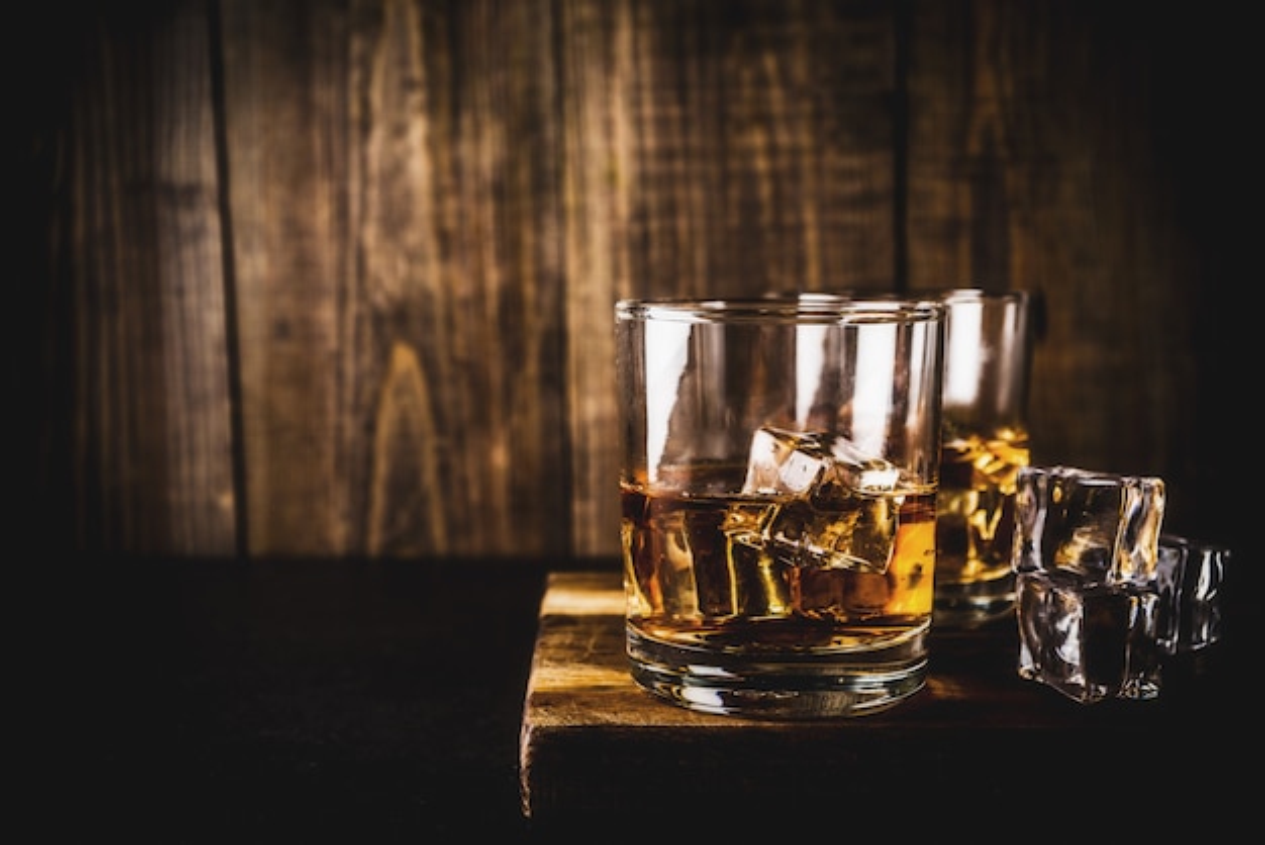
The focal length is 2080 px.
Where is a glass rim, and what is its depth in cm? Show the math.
Position in the image: (781, 310)
Edge pixels: (615, 310), (946, 310)
Apparent size = 946 - 615 = 331 px
True size ≈ 8.4 cm
Distance from the camera = focal length × true size / apparent size = 2080 × 8.4 / 331 = 52.8 cm
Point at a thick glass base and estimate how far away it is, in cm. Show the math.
Position in the image: (781, 680)
Edge pixels: (633, 676), (926, 680)
Apparent size = √((926 - 633)² + (680 - 676)²) = 293 px
True size ≈ 7.3 cm
Distance from the camera = focal length × true size / apparent size = 2080 × 7.3 / 293 = 51.8 cm
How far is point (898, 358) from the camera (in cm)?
52.4
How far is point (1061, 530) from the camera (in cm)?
54.8
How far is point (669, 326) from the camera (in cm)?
52.4
